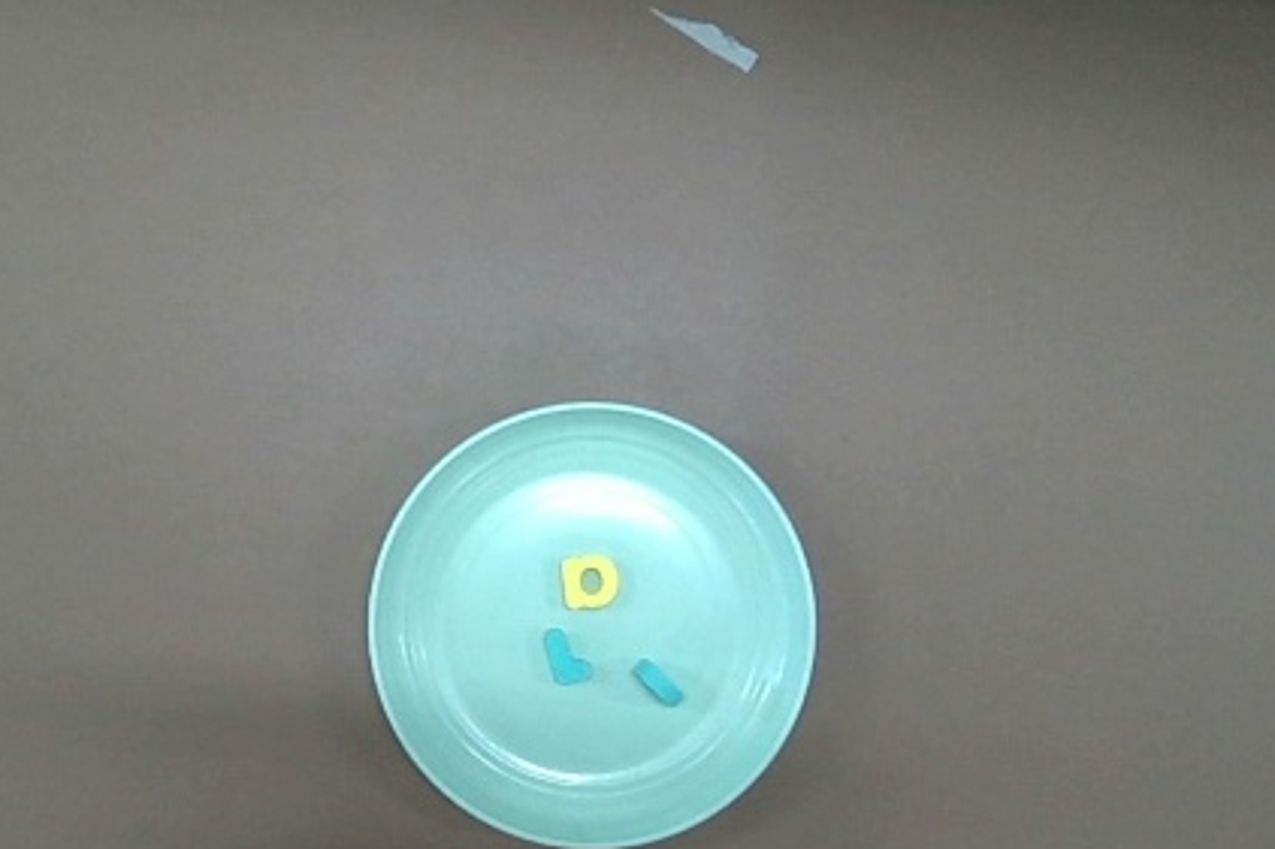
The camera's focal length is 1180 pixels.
**How wide does the pale mint-green round plate measure? Tell me briefly.**
roughly 0.198 meters

**What depth does the camera see the pale mint-green round plate at? Tell me briefly.**
Somewhere near 0.536 meters.

